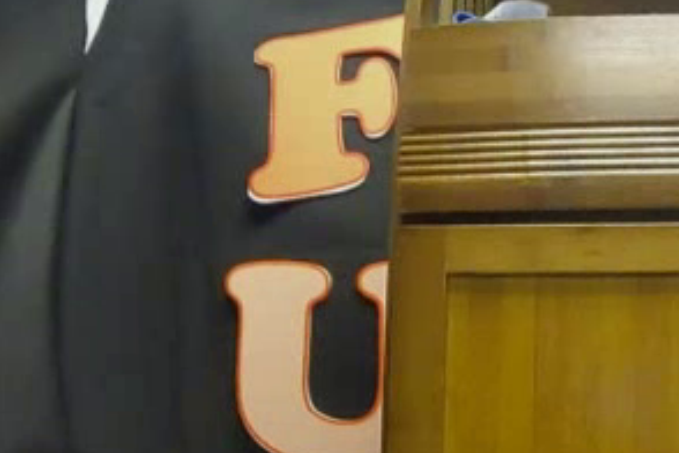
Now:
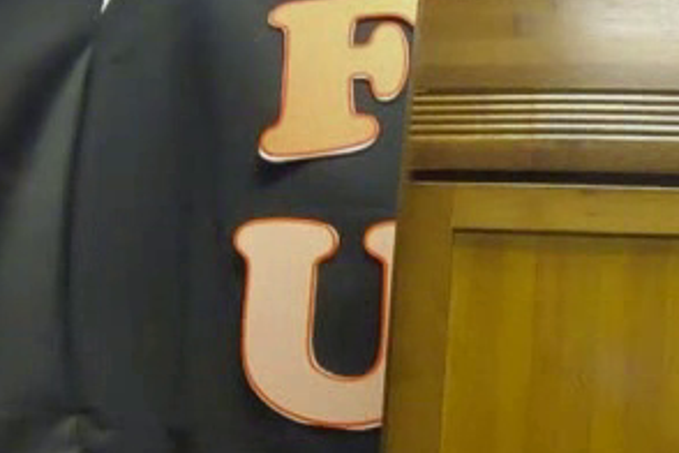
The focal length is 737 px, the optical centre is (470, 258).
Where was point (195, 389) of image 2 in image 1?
[190, 435]
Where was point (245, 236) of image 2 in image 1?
[237, 279]
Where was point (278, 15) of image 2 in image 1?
[263, 52]
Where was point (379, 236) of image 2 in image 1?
[373, 278]
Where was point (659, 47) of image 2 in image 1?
[653, 75]
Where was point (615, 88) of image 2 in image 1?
[609, 121]
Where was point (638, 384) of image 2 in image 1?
[647, 429]
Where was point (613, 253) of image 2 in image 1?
[615, 293]
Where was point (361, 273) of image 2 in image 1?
[355, 316]
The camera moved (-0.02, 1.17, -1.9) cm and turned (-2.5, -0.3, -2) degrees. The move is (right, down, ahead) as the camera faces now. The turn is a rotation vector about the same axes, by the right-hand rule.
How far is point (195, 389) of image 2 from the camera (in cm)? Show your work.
In image 1: (190, 435)
Lens distortion: too large to triangulate
Estimated depth: about 102.2 cm
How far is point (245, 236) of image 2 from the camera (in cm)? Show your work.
In image 1: (237, 279)
Lens distortion: too large to triangulate
Estimated depth: about 101.2 cm
